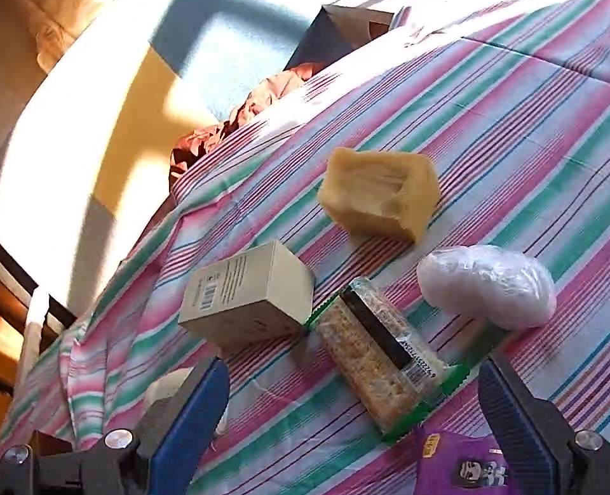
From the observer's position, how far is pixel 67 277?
1.035 meters

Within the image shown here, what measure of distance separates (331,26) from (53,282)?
108.2 cm

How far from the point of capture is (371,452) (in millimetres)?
202

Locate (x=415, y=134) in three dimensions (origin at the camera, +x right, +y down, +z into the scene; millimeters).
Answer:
(100, -106, 340)

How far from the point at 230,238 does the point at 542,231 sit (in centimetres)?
30.8

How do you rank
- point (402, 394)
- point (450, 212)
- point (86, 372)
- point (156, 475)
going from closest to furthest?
point (156, 475), point (402, 394), point (450, 212), point (86, 372)

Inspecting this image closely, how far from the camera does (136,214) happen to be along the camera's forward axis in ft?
3.238

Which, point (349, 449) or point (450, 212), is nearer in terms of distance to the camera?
point (349, 449)

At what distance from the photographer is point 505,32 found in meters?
0.351

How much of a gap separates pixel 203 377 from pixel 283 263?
0.594ft

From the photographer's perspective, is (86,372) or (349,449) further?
(86,372)

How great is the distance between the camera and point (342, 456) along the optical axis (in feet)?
0.692

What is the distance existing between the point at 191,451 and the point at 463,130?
1.025 ft

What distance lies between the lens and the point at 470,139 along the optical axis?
0.293 metres

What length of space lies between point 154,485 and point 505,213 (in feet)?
0.823

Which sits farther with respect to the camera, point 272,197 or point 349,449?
point 272,197

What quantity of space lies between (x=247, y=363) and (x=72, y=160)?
884mm

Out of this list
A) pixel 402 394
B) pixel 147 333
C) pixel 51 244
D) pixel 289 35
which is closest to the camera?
pixel 402 394

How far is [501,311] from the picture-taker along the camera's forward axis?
0.581ft

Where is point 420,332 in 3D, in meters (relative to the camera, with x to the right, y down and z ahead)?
(0.071, 0.053, 0.230)

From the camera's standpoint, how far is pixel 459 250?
200 mm

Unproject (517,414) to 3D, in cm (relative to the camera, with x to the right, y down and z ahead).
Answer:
(5.1, 4.1, 7.8)

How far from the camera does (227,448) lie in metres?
0.265
